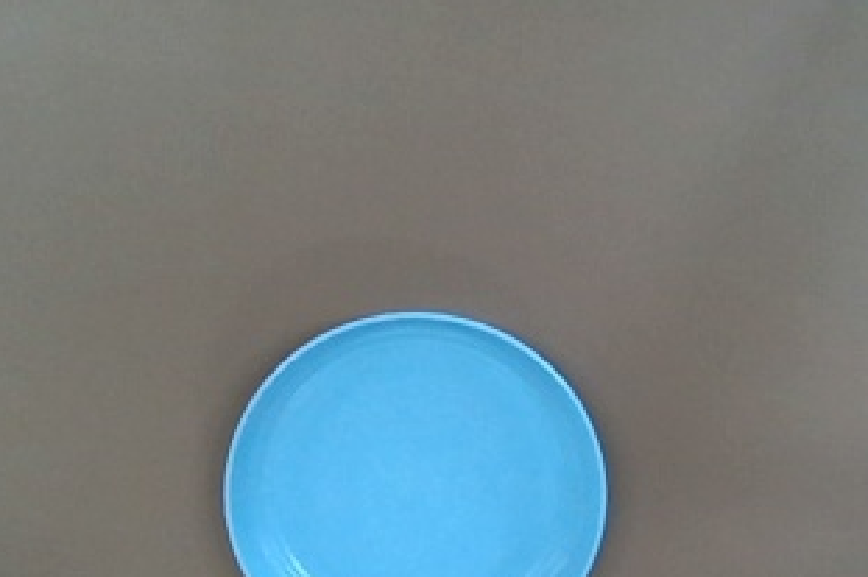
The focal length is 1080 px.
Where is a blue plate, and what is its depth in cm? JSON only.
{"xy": [414, 472], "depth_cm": 57.9}
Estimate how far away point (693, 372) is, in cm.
56.9
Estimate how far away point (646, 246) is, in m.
0.554
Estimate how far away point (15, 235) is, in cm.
55.7
